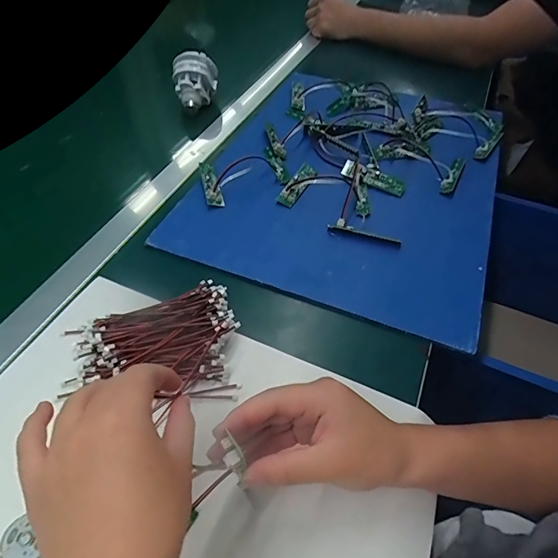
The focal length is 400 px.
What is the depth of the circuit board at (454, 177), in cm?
53.3
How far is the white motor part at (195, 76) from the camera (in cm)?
63.3
